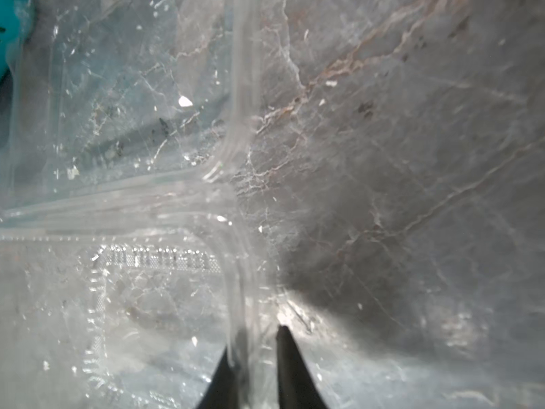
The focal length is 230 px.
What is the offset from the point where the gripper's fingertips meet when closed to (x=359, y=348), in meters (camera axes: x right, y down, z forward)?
(0.042, 0.010, 0.010)

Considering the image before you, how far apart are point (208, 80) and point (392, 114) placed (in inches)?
3.41

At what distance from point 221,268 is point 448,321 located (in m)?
0.104

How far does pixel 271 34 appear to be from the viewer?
10.2 cm

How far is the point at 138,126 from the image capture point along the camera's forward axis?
13.7cm

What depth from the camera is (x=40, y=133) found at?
0.174 m

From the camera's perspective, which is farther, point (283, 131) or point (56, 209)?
point (56, 209)

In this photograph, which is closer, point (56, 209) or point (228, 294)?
point (228, 294)

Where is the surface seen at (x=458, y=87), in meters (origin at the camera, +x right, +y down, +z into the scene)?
(0.064, -0.038, 0.082)

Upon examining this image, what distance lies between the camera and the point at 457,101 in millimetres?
82

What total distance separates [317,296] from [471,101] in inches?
3.61

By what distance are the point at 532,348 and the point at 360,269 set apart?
59 millimetres

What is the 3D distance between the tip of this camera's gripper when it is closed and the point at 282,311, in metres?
0.023

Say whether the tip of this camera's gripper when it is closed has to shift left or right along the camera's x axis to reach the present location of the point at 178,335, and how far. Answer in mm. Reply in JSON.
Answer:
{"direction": "left", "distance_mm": 58}

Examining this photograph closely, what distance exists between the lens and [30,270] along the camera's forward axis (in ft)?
0.682

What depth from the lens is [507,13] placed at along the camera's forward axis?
75 millimetres

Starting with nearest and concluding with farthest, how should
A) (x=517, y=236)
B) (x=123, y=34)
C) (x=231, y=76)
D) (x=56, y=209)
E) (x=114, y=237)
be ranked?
(x=517, y=236)
(x=231, y=76)
(x=123, y=34)
(x=114, y=237)
(x=56, y=209)

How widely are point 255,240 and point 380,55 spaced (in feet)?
0.297

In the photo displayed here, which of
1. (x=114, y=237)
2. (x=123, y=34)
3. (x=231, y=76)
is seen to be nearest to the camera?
(x=231, y=76)

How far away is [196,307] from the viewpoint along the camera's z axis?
0.138 metres

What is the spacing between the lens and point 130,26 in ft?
0.422

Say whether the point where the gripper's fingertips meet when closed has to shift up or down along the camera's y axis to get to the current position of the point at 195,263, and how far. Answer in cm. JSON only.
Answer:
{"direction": "up", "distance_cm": 1.8}

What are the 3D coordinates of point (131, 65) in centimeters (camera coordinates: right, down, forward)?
(-8.3, -7.6, 13.2)

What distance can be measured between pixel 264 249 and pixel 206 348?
2.93 inches

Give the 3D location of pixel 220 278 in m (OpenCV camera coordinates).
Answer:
(-0.030, 0.039, 0.128)

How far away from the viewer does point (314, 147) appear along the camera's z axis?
10.1 cm

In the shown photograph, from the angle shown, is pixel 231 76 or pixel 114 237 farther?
pixel 114 237
